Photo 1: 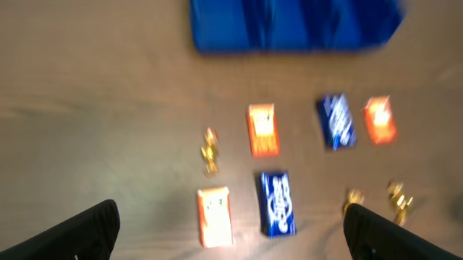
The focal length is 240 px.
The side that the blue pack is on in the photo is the right.
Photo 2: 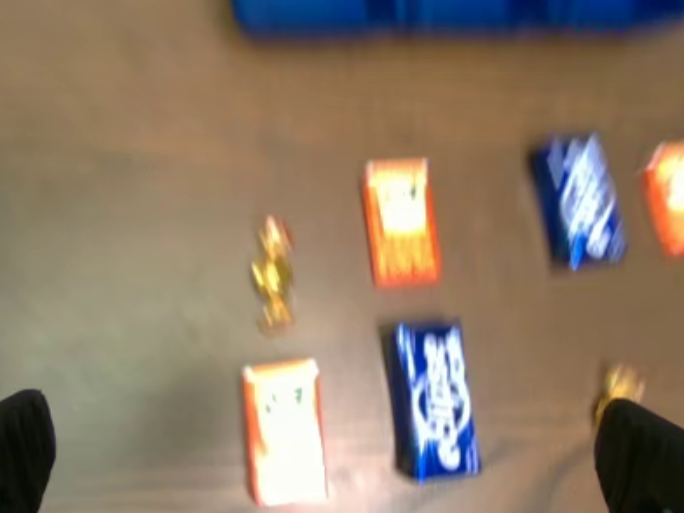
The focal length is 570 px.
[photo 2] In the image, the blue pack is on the right.
